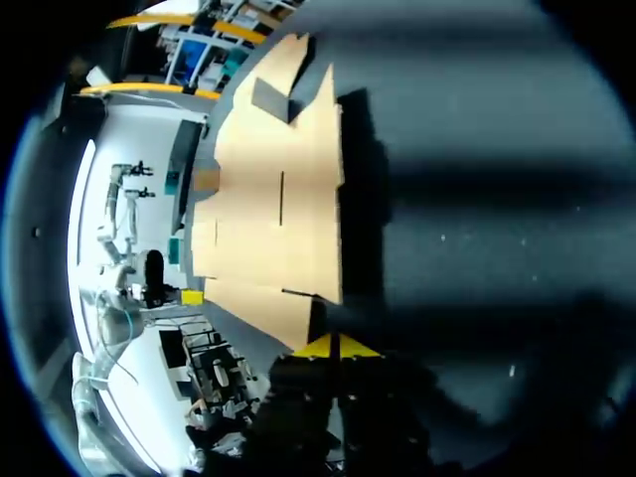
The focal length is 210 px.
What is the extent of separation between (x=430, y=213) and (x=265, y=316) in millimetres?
149

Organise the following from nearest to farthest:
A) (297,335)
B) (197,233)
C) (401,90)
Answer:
(401,90)
(297,335)
(197,233)

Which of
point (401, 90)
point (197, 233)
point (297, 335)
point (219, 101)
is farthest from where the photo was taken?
point (219, 101)

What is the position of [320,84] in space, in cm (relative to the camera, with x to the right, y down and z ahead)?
(-1.0, -13.9, 12.7)

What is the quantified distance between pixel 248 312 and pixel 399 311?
0.156 meters

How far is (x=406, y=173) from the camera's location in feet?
0.282

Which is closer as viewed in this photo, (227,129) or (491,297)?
(491,297)

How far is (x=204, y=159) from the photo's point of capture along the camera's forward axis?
447mm

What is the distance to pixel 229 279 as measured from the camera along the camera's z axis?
0.237 m

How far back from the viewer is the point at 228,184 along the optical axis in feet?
0.831

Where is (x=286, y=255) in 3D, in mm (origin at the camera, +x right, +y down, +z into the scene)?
(-33, 0, 147)

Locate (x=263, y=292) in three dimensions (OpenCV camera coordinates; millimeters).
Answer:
(-59, 32, 171)

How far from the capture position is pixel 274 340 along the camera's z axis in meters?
0.167

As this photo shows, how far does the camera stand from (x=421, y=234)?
0.271 feet

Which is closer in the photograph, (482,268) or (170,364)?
(482,268)

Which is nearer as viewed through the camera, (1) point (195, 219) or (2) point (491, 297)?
(2) point (491, 297)

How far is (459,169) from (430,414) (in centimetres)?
11.5

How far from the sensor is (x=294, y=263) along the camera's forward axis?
0.140 m

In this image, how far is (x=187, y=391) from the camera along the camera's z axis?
6.324 ft

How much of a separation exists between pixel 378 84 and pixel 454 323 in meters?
0.134

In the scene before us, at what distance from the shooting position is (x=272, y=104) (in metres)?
0.138

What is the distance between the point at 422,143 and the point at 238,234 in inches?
8.00

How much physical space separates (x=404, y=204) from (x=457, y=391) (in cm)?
9.0
